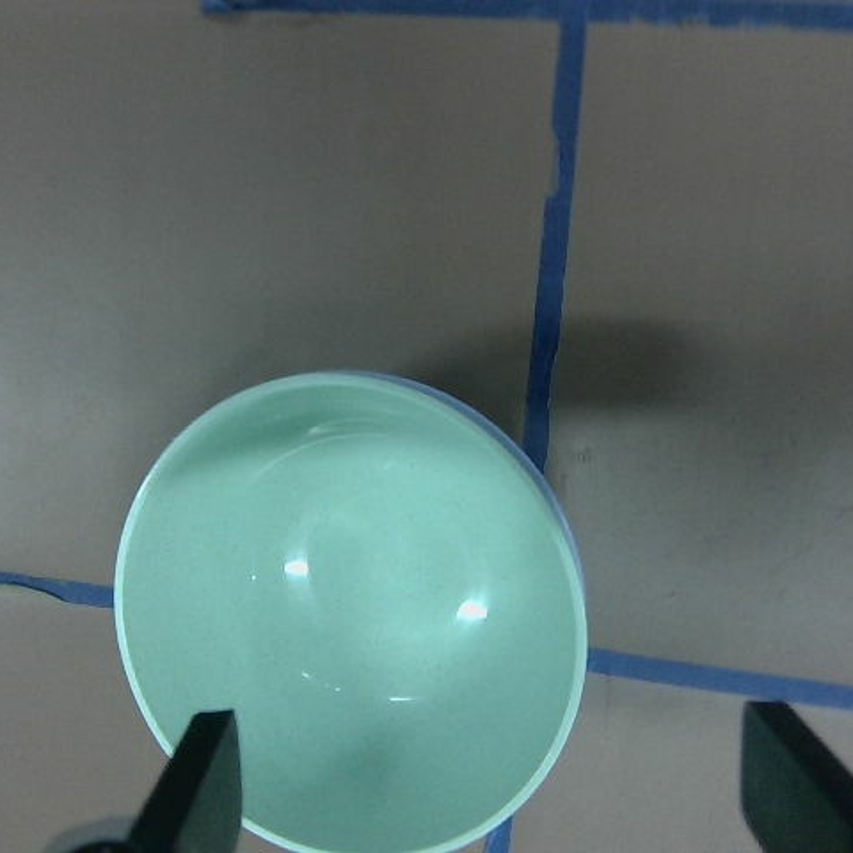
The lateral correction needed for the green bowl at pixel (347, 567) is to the left.
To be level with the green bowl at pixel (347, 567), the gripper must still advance 16.4 cm.
